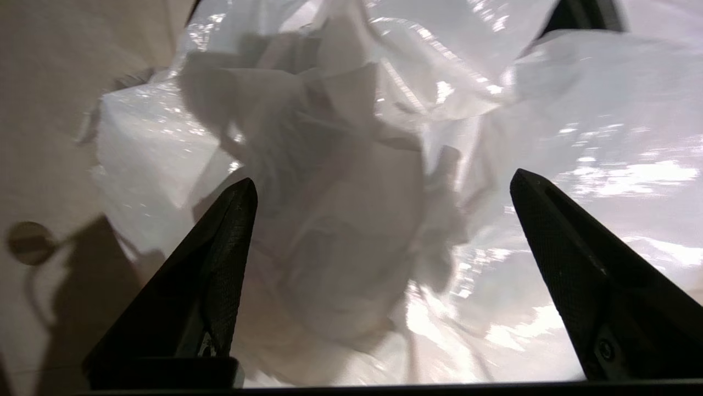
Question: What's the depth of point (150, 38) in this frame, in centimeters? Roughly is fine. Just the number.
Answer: 42

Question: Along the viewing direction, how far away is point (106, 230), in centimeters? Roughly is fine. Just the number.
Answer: 46

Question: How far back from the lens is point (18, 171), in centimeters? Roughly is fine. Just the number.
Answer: 44

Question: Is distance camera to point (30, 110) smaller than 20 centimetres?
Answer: Nope

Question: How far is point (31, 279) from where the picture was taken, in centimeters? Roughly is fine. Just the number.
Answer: 47

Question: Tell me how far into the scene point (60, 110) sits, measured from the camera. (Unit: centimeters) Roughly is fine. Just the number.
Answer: 43

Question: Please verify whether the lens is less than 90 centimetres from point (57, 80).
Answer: Yep

